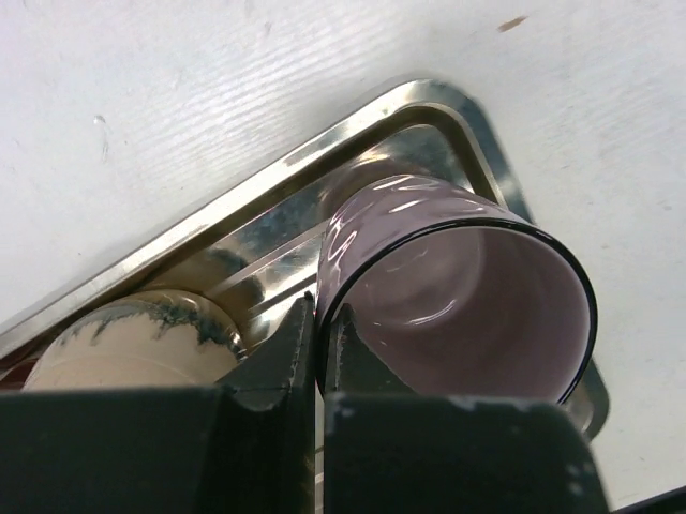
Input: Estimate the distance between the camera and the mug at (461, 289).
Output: 0.20 m.
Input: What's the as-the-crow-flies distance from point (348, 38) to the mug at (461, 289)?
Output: 0.13 m.
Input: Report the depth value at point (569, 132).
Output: 0.22 m.
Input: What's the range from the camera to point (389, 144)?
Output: 0.21 m.
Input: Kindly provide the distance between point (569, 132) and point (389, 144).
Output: 0.09 m.
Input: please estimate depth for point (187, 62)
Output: 0.20 m.
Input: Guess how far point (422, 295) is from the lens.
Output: 0.21 m.
